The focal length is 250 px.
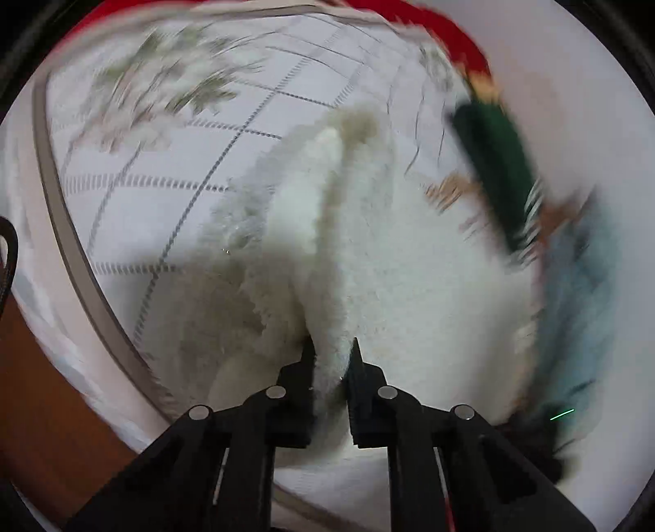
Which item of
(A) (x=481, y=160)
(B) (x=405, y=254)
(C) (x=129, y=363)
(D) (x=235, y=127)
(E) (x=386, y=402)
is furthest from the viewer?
(A) (x=481, y=160)

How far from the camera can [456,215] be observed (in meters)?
0.341

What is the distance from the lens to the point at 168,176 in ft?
0.479

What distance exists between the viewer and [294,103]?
20.1 centimetres

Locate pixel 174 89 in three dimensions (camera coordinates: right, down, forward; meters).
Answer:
(-0.130, -0.155, 0.134)

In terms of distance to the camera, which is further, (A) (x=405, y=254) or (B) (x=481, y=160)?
(B) (x=481, y=160)

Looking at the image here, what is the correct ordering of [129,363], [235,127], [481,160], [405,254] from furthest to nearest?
[481,160]
[405,254]
[235,127]
[129,363]

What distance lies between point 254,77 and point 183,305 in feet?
0.702

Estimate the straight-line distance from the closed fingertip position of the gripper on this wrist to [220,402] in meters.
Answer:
0.092

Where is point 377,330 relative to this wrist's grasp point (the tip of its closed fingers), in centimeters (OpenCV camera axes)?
(4.7, 2.1, 11.4)

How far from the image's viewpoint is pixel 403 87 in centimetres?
30.5

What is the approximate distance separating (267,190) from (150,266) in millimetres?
106

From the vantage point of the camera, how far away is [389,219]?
256mm

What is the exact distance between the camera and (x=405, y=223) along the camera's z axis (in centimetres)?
27.3

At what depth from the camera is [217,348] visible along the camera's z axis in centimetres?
15.7

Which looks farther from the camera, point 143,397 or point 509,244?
point 509,244

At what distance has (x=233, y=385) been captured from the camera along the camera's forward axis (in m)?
0.149

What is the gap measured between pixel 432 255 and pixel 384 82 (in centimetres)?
26.5

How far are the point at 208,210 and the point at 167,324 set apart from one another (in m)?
0.087

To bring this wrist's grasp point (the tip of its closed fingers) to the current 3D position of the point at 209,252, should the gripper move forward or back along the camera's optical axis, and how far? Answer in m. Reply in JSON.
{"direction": "forward", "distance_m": 0.033}

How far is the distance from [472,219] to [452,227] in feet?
0.271

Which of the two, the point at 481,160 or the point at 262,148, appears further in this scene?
the point at 481,160

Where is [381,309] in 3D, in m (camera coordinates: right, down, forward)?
(0.052, 0.036, 0.249)

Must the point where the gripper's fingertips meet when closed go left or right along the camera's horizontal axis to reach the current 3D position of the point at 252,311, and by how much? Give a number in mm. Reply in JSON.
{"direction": "left", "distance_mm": 54}

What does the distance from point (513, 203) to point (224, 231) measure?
482 mm

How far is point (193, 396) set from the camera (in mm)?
141

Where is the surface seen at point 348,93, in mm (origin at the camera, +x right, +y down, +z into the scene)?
(22, -216, 241)
